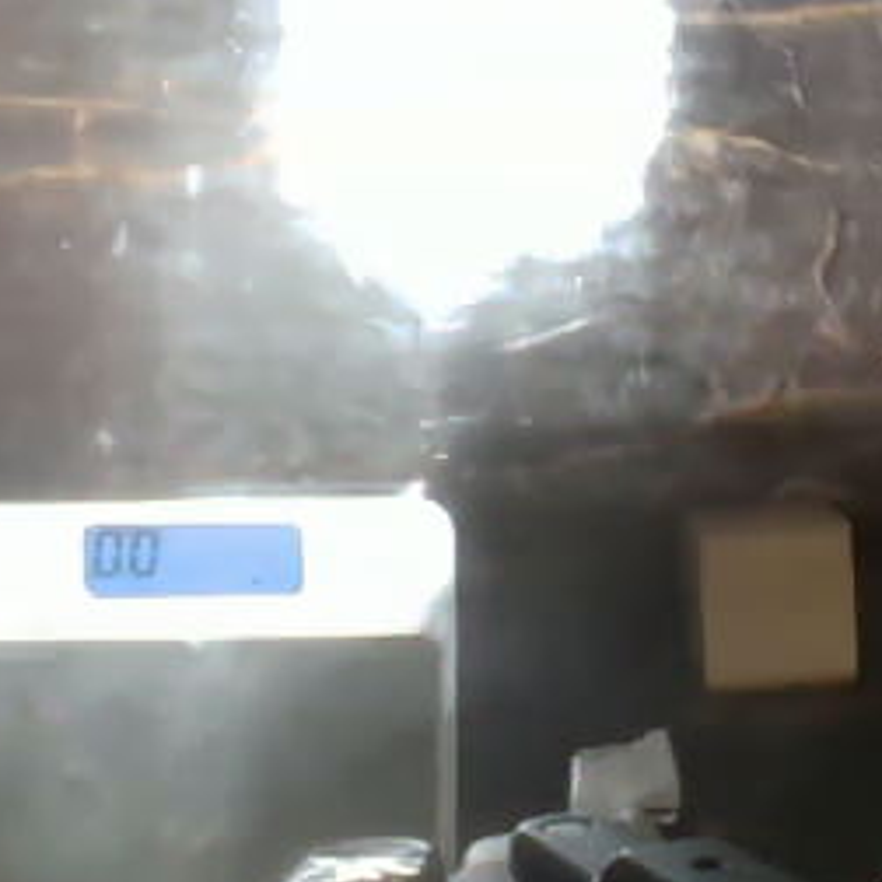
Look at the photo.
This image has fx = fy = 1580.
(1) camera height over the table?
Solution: 0.331 m
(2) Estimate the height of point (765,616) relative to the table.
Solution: 0.028 m
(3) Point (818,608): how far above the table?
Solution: 0.029 m
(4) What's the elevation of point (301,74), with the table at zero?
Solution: 0.000 m
